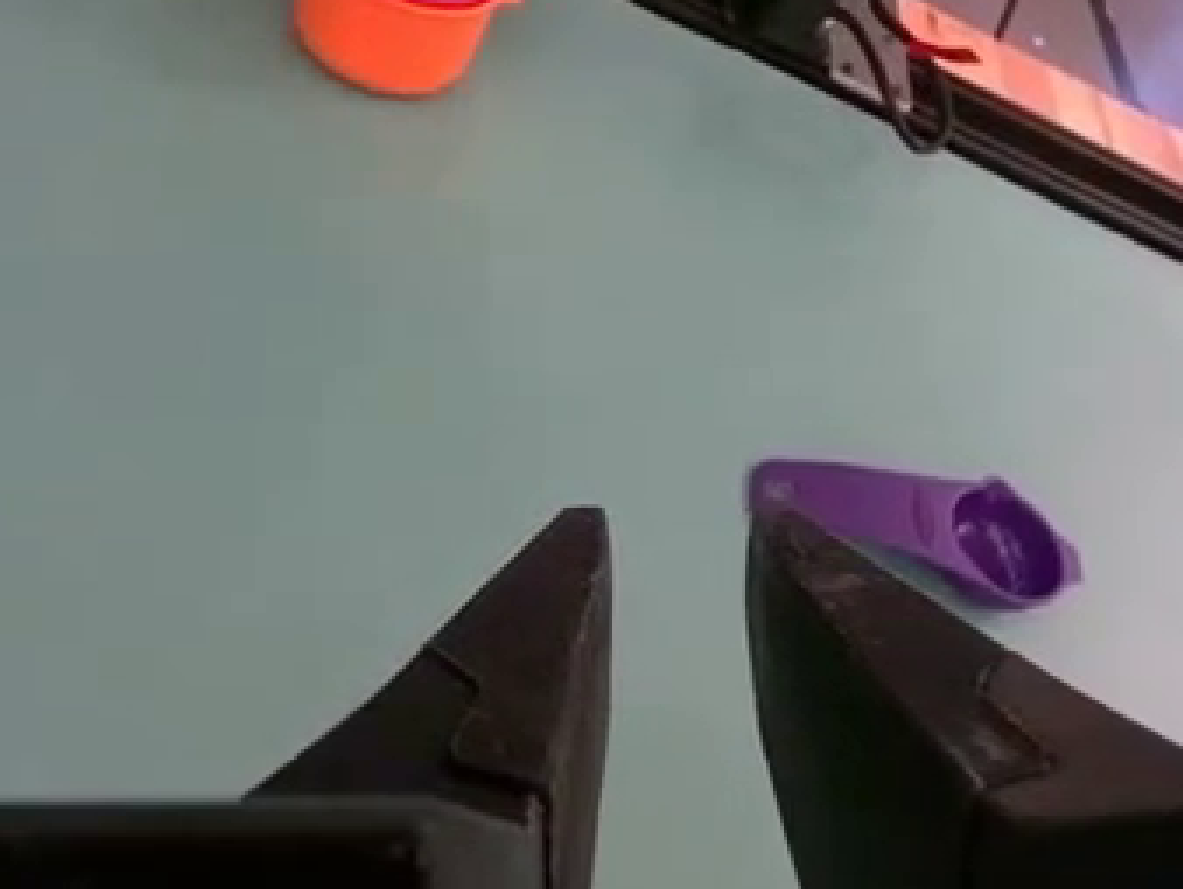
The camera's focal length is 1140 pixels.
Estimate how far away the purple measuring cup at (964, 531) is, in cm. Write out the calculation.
Actual span: about 11.9 cm
Endpoints: (792, 459), (1076, 578)
Apparent span = sqrt((1076 - 792)^2 + (578 - 459)^2) = 308 px
Distance from the camera = focal length * actual span / apparent span = 1140 * 11.9 / 308 = 44.0 cm
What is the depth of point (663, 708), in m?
0.358
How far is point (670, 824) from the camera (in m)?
0.336
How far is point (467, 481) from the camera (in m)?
0.382
